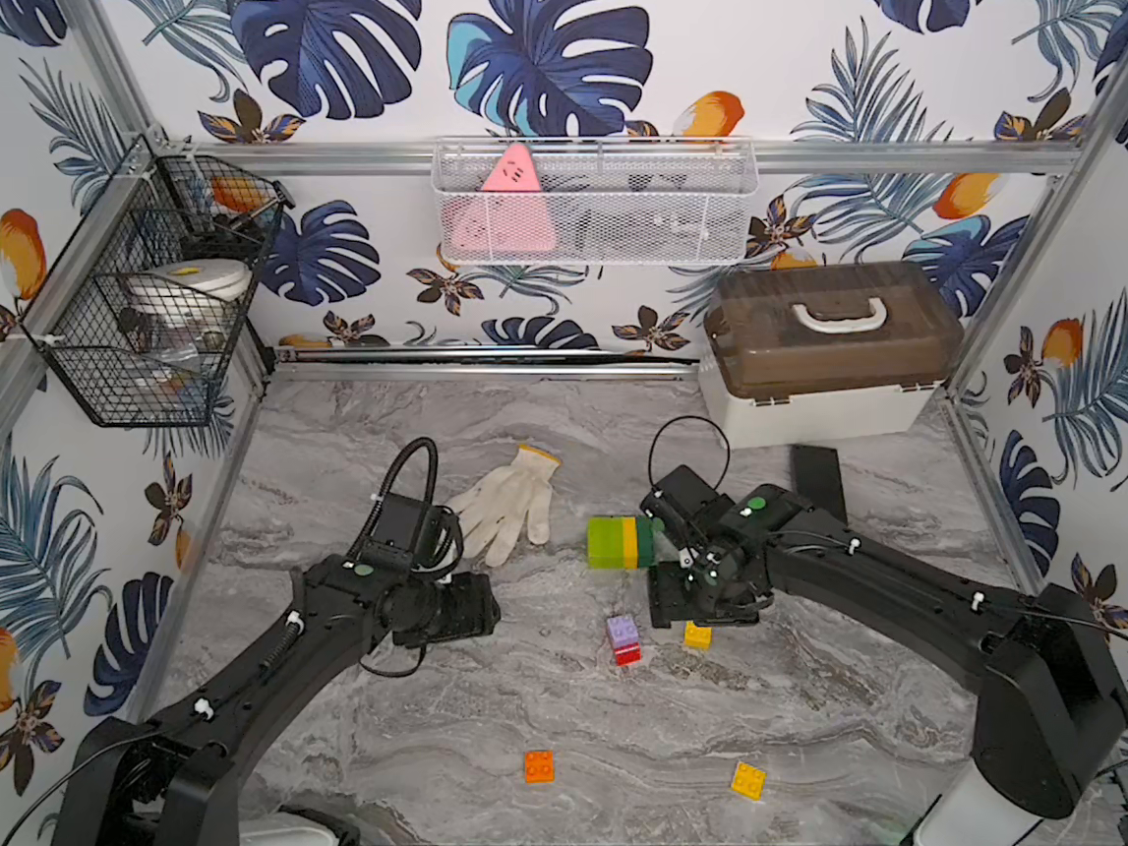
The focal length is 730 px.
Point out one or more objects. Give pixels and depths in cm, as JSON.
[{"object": "yellow small lego brick", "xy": [748, 780], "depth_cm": 82.8}, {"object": "black wire basket", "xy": [146, 302], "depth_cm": 81.8}, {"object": "pink triangle object", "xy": [510, 212], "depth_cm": 88.5}, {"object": "brown lid tool box", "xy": [786, 331], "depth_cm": 101.4}, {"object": "white knit work glove", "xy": [490, 515], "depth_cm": 105.3}]
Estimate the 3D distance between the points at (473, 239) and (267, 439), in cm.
49.8
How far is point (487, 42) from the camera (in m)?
0.846
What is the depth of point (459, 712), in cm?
88.4
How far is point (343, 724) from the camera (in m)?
0.873
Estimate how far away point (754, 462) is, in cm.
113.0
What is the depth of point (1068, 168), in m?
0.951
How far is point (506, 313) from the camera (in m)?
1.236
